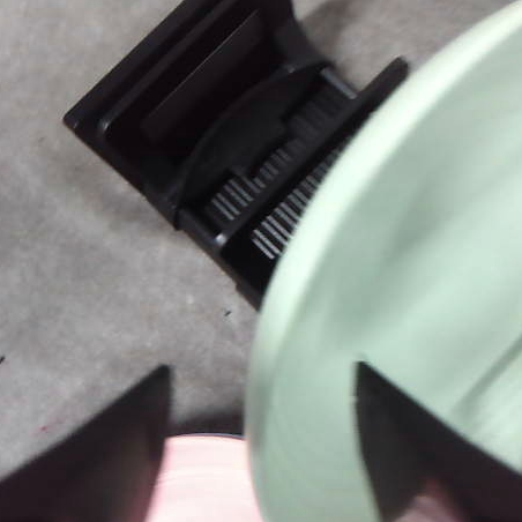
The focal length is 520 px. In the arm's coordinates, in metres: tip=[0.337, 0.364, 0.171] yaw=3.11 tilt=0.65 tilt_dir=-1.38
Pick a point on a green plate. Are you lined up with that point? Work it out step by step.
Green plate: pixel (435, 281)
Spot straight below the gripper: (263, 380)
Offset right in the image: about 0.049 m
Offset up in the image: about 0.033 m
Image right, in the arm's axes = (cos(yaw), sin(yaw)) = (cos(3.11), sin(3.11)) = (-1.000, 0.032)
Image up, in the arm's axes = (-sin(yaw), cos(yaw)) = (-0.032, -1.000)
Move = offset right * image right + offset up * image up = 0.049 * (-1.000, 0.032) + 0.033 * (-0.032, -1.000) = (-0.050, -0.031) m
Target = tip + move = (0.337, 0.364) + (-0.050, -0.031) = (0.287, 0.333) m
Length of the move = sqrt((-0.050)^2 + (-0.031)^2) = 0.059 m
Lined up (within 0.02 m)? 0.059 >= 0.02, so no
